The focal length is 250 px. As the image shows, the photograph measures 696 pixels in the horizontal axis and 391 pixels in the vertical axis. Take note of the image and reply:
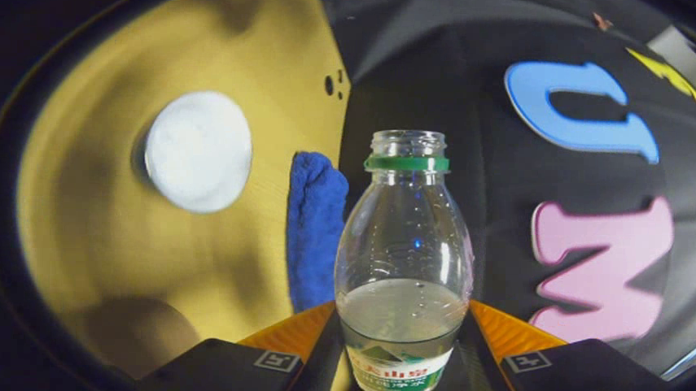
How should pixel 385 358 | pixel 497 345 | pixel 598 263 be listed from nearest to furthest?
pixel 497 345 → pixel 385 358 → pixel 598 263

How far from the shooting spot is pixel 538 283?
1.047 feet

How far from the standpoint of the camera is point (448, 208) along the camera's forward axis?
3.92 inches

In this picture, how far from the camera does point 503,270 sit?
36.3 centimetres

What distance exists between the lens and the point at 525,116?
0.39m

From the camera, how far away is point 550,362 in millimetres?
41

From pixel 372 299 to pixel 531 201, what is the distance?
0.43m

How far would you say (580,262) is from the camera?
0.28 metres

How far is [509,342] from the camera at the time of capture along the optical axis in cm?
6.8

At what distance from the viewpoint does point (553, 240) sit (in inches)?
12.89

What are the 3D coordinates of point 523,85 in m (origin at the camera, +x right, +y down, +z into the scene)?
(0.370, -0.309, 0.395)

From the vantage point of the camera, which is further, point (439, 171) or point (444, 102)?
point (444, 102)

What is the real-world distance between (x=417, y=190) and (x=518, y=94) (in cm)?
52.1

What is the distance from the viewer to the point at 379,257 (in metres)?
0.10

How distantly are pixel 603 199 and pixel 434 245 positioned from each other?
486 mm

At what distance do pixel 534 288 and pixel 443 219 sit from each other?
1.347 feet

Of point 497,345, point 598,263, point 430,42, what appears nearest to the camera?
point 497,345

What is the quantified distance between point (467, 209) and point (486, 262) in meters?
0.12

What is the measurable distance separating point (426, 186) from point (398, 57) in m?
0.57

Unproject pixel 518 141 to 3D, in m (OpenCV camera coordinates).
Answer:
(0.339, -0.141, 0.405)

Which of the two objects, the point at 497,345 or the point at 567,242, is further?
the point at 567,242

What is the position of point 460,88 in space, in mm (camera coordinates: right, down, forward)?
(246, -303, 489)

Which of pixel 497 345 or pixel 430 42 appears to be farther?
pixel 430 42
